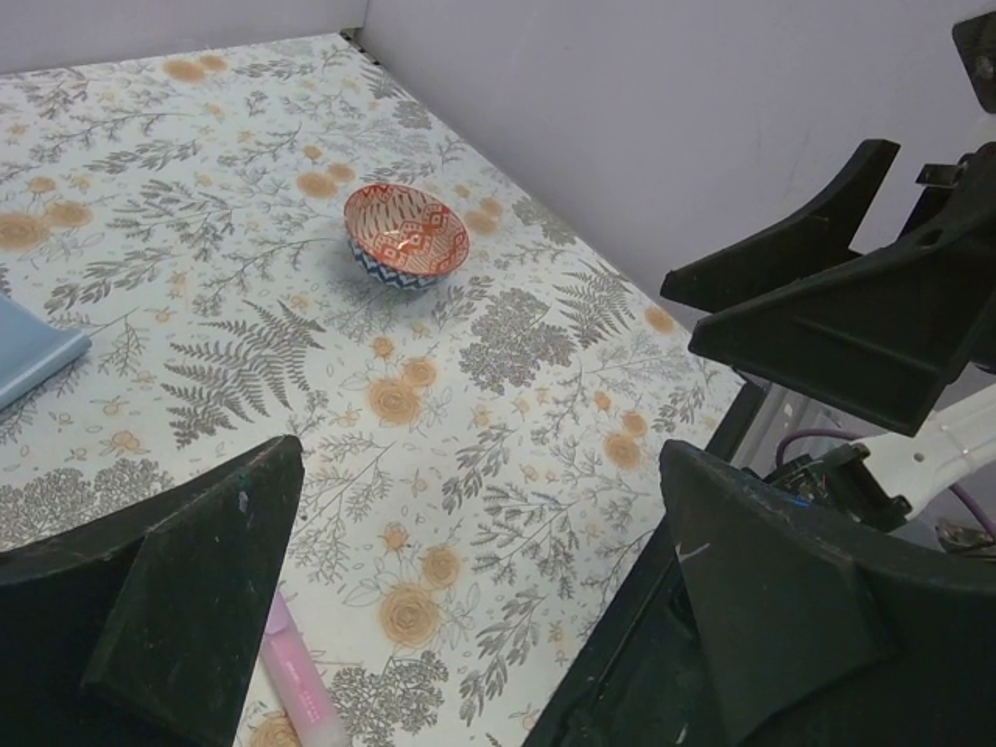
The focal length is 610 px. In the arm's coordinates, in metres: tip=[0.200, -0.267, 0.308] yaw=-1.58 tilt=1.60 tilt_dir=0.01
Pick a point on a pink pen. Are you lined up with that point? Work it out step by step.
Pink pen: at (298, 682)
Where the gripper would land if lowered straight down: (286, 715)
Gap right in the image ≈ 0.002 m
Gap up in the image ≈ 0.018 m
Image right, in the arm's axes = (cos(yaw), sin(yaw)) = (cos(-1.58), sin(-1.58)) = (-0.009, -1.000)
Image up, in the arm's axes = (-sin(yaw), cos(yaw)) = (1.000, -0.009)
Move = gap right × image right + gap up × image up = 0.002 × (-0.009, -1.000) + 0.018 × (1.000, -0.009) = (0.018, -0.002) m
Goal = tip + move = (0.200, -0.267) + (0.018, -0.002) = (0.218, -0.269) m
Distance to move = √(0.018² + (-0.002)²) = 0.018 m
Lined up (within 0.02 m)? 0.018 < 0.02, so yes
